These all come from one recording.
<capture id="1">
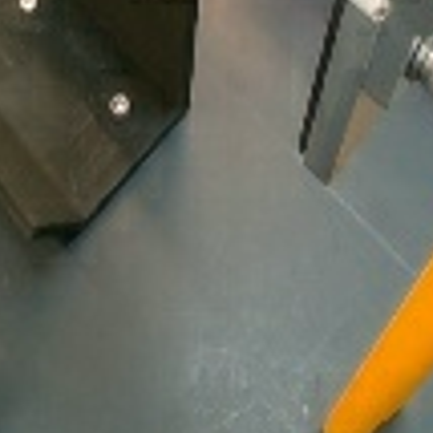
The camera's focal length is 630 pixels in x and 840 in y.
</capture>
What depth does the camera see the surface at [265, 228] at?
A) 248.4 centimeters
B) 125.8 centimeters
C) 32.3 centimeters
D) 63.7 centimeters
C

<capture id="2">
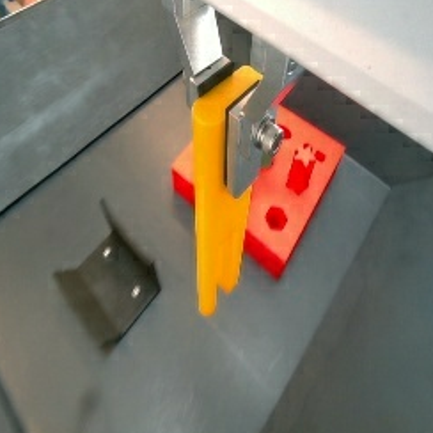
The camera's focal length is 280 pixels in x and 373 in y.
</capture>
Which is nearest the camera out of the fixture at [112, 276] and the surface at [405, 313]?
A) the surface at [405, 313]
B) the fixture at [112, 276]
A

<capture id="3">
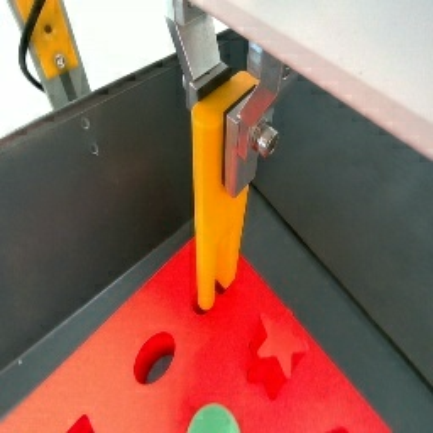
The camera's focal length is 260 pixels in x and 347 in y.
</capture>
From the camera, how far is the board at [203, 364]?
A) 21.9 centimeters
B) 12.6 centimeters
A

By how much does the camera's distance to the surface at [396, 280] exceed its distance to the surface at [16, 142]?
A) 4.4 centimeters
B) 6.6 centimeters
B

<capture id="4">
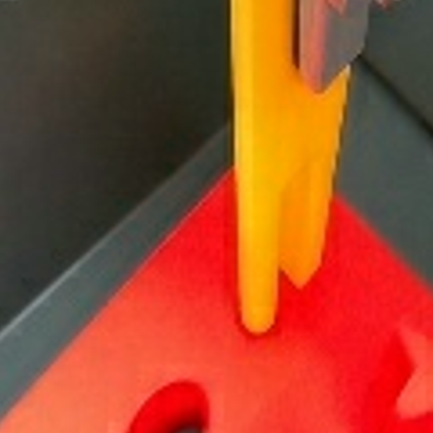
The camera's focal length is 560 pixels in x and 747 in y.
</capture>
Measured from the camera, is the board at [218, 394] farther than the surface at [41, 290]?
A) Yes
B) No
B

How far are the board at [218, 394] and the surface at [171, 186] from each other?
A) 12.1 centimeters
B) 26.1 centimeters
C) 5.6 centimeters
A

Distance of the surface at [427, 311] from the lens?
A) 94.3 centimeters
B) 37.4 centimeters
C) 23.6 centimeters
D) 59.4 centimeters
C

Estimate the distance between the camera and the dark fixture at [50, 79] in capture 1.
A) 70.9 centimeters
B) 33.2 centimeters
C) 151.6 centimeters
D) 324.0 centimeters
B

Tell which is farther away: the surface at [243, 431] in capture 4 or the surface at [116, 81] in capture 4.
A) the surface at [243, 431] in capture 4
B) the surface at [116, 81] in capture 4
B

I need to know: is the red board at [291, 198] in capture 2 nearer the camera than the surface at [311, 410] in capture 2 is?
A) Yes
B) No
B

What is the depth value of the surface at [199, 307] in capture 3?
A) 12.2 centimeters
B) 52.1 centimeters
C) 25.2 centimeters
C

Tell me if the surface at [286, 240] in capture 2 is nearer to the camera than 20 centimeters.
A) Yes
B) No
B

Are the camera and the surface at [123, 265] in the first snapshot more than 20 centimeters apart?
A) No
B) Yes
B

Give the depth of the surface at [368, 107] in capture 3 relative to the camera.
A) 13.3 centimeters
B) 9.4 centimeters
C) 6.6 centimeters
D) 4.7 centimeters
C

